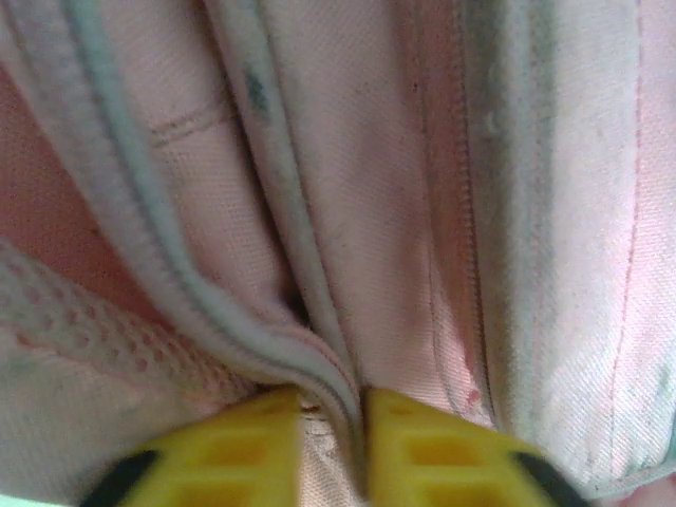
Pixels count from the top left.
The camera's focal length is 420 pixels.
Operator: Tell me how far into the scene pixel 224,273 sits, measured from the camera. In mm, please. Just the number.
Robot: 81
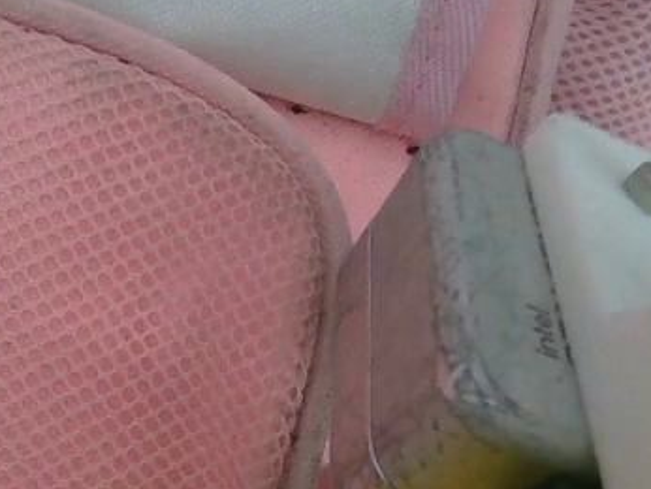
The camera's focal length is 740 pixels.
Operator: Tell me how far into the scene pixel 117,160 sits, measured from the camera. In mm, please. Just the number.
Robot: 92
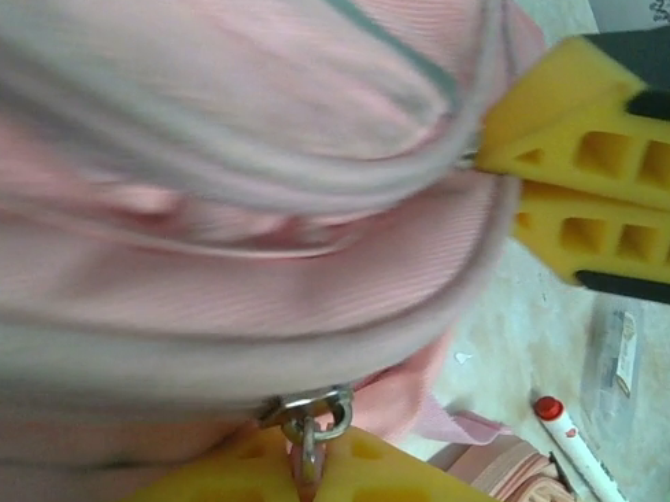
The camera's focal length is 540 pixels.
Operator: Tell me how far into the scene pixel 611,56 sits, measured from the camera. In mm, please. Just the number.
Robot: 128
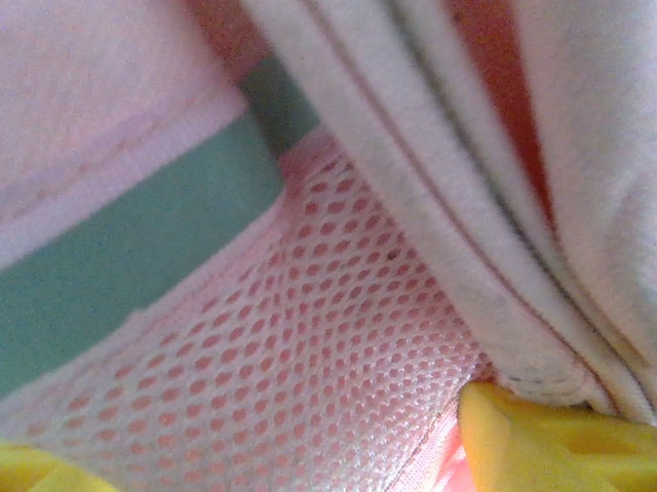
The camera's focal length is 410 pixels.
Operator: Tell me how far into the scene pixel 559,308 sits, measured from the camera. In mm, please. Just the number.
Robot: 68
